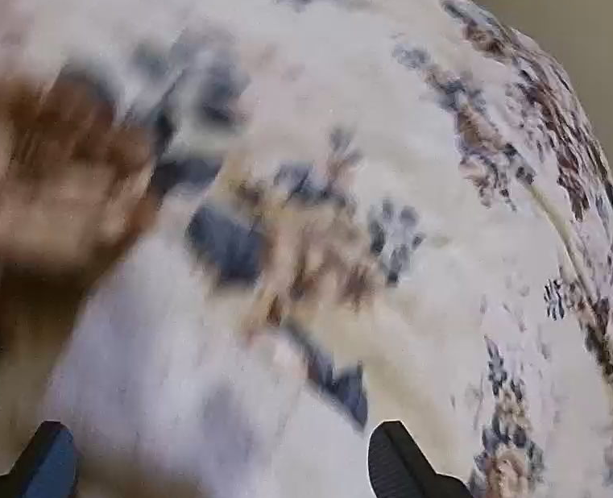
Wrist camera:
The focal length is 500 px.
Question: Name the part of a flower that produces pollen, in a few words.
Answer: The anther of the stamen

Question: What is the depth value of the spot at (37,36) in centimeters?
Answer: About 19.1 centimetres from the camera.

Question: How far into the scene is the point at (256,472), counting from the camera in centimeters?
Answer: Depth: 20.0 centimetres.

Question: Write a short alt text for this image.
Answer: Blurry floral fabric near a robot gripper

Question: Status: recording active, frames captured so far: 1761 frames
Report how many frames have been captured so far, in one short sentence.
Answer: So far, 1761 frames have been captured.

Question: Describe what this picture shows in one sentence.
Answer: A blurry close-up shows cream-coloured fabric with a blue and brown floral pattern, with a blurred hand at the left and two dark gripper fingertips at the bottom edge.

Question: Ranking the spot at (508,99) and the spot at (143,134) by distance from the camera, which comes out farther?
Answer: I'd go with the spot at (508,99).

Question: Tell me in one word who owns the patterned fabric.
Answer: Unknown

